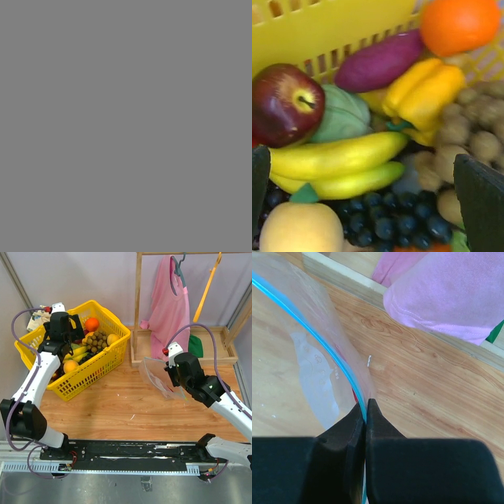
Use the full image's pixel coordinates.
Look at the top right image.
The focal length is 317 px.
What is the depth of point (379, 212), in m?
0.295
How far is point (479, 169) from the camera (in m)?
0.117
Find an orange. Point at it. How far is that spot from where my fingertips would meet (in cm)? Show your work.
Where the fingertips would meet: pixel (360, 157), depth ≈ 14.9 cm
Orange: pixel (460, 20), depth ≈ 28.9 cm
Ahead = object depth − fingertip depth = 28.9 − 14.9 = 14.0 cm
Right of the fingertips ≈ 9.1 cm
Down from the fingertips ≈ -10.8 cm
Straight-line distance = √(ahead² + right² + down²) = √(14.0² + 9.1² + (-10.8)²) = 19.9 cm
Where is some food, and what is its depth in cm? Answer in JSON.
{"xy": [341, 164], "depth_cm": 29.8}
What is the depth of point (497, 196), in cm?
10.0
